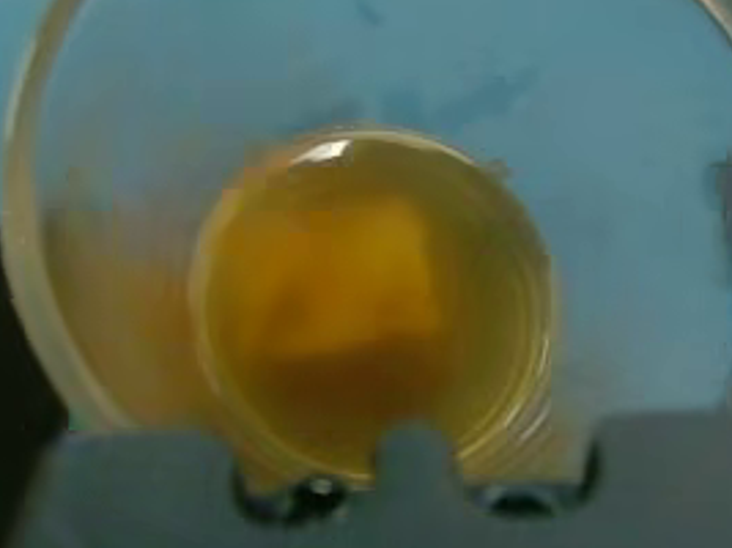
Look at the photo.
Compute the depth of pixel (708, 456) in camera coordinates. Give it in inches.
2.2 inches
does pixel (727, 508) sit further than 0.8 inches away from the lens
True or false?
true
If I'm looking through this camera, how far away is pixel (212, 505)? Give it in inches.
2.2 inches
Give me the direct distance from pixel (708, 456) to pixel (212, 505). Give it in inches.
1.3 inches
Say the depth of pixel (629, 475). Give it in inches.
2.2 inches
